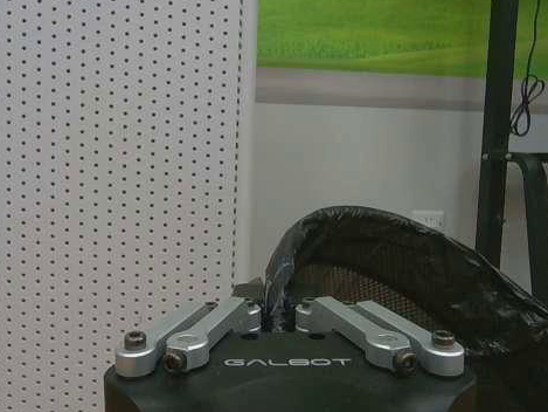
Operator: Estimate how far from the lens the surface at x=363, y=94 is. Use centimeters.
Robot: Somewhere near 113.9 cm.
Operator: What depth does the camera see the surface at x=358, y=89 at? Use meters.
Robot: Somewhere near 1.135 m.
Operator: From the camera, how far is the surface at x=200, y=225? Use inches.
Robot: 22.9 in, roughly.
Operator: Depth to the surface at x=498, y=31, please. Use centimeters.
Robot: Looks like 103.8 cm.
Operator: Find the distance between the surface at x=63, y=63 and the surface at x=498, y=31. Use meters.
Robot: They're about 0.936 m apart.
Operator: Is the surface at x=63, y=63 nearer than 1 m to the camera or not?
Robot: Yes
